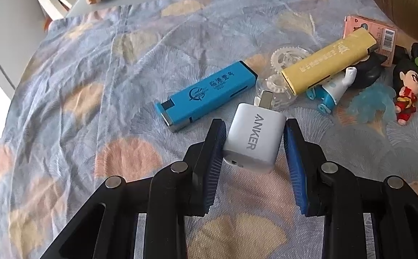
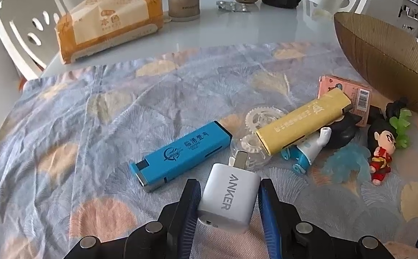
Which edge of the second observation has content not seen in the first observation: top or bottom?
top
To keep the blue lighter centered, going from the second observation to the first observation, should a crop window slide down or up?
up
